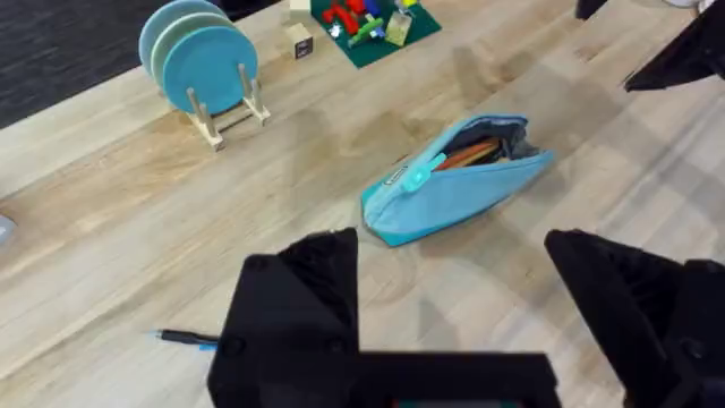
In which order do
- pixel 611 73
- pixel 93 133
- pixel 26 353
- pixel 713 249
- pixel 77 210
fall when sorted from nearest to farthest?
pixel 26 353, pixel 77 210, pixel 93 133, pixel 713 249, pixel 611 73

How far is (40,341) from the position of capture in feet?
1.34

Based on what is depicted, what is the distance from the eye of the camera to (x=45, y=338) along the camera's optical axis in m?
0.41

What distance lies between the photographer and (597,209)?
1.788 feet

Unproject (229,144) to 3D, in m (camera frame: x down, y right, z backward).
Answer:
(-0.080, -0.163, -0.518)

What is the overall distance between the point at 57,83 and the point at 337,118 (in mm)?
1474

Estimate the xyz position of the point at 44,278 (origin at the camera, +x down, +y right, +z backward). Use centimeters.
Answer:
(7.3, -32.9, -43.1)

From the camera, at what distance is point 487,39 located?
0.64 meters

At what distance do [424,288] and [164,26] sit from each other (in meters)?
0.40

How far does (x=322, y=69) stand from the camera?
0.58 m

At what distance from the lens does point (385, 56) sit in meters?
0.60

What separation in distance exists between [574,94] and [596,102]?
0.110ft

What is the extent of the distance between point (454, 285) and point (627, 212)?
267 mm

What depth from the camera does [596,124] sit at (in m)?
0.60

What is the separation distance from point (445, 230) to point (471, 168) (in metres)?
0.10

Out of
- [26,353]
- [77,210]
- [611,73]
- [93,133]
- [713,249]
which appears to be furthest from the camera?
[611,73]

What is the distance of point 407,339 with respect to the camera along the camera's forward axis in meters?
0.45

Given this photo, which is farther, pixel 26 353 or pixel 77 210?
pixel 77 210

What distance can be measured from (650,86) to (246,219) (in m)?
0.41

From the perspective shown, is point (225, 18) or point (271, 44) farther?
point (271, 44)

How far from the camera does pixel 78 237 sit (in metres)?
0.45

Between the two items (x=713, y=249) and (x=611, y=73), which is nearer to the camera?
(x=713, y=249)

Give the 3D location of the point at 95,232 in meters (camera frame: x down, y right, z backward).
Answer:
(0.027, -0.291, -0.456)
